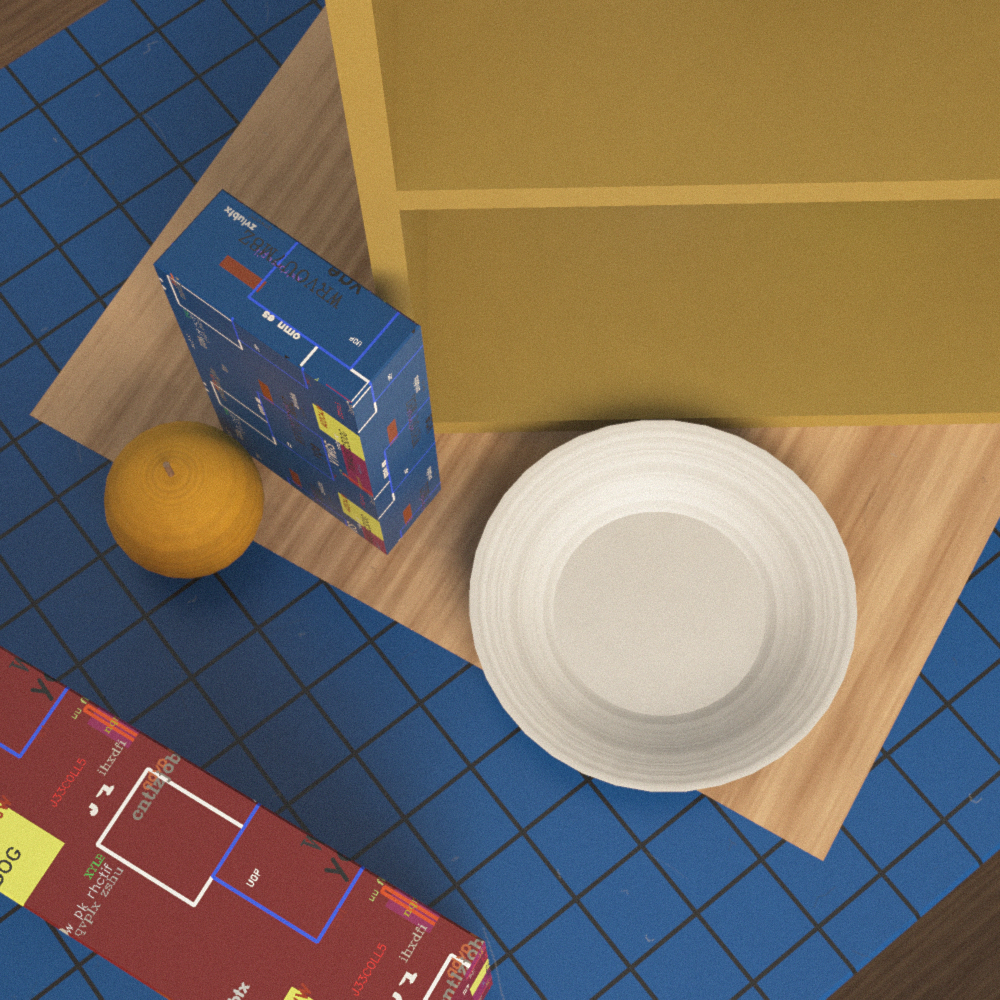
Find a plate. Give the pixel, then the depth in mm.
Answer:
(663, 606), 715 mm

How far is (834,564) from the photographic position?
704 mm

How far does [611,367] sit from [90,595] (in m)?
0.237

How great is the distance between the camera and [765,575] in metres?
0.718

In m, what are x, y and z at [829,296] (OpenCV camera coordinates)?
(0.141, -0.087, 0.753)

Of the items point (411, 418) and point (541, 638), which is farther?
point (541, 638)

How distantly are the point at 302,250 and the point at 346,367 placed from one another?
0.153ft

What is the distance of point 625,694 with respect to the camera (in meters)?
0.703

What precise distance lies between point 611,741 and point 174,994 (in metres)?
0.225

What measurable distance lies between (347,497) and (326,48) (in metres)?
0.243

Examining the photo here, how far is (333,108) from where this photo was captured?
0.802 metres

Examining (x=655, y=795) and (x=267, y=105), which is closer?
(x=655, y=795)

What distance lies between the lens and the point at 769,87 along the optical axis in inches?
22.31

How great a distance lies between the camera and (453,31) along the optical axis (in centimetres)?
57.5

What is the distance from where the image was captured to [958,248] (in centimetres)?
76.0

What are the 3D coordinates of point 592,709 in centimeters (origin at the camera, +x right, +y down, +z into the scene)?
(3.7, 8.3, 69.7)

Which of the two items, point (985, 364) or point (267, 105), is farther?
point (267, 105)

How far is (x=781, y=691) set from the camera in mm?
694
